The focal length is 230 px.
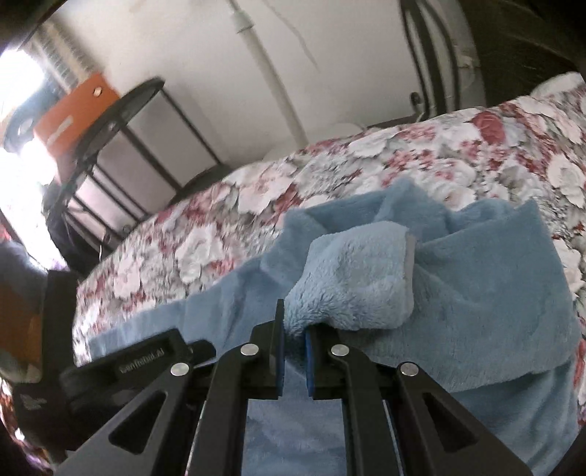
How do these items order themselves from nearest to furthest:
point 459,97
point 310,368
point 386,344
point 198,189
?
point 310,368
point 386,344
point 459,97
point 198,189

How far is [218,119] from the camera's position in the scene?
0.647 metres

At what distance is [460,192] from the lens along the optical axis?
0.197 metres

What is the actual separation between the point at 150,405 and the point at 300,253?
7.30 inches

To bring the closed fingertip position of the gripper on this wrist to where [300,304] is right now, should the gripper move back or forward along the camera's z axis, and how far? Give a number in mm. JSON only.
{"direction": "back", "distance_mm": 27}

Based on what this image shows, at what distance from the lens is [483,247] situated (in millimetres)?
143

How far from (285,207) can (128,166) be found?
2.785 feet

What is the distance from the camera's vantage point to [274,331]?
9.1 centimetres

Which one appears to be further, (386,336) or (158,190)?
(158,190)

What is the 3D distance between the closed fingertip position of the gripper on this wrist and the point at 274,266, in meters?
0.098

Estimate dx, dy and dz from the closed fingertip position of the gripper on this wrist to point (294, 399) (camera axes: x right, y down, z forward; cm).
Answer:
(-0.1, 8.9, 2.9)

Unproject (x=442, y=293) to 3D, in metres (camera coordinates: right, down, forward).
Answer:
(0.103, 0.031, 0.130)

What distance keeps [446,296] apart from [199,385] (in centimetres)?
15.5

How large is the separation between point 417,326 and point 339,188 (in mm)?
201

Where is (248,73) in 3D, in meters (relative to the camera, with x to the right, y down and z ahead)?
(-0.142, -0.546, 0.532)

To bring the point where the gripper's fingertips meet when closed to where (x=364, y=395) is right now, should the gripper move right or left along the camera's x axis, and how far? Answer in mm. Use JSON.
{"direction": "right", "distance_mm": 20}

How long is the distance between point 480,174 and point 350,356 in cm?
26.4

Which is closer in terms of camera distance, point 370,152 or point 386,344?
point 386,344

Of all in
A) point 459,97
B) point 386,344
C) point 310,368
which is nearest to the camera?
point 310,368

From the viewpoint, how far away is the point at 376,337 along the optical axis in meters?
0.125

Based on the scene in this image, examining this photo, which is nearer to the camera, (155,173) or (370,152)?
(370,152)

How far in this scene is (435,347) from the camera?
11.6 cm

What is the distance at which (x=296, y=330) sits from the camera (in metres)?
0.098

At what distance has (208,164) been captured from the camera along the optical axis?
2.515 ft

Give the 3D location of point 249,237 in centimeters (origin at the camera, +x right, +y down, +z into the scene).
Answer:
(-6.2, -1.7, 30.5)

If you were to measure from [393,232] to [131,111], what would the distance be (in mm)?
726

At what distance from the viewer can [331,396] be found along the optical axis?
0.066 meters
